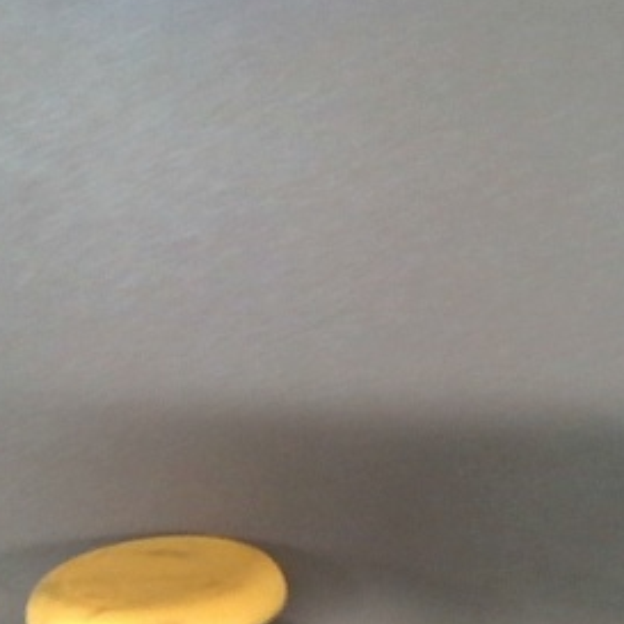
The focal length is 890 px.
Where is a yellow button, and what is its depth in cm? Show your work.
Pixel: (156, 606)
Opposite edges: (28, 608), (280, 608)
Size in the image = 280 - 28 = 252 px
Actual size ~ 3.8 cm
Distance = focal length * actual size / size in the image = 890 * 3.8 / 252 = 13.4 cm
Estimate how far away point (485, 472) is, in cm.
15.0
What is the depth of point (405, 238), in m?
0.15
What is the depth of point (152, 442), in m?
0.15
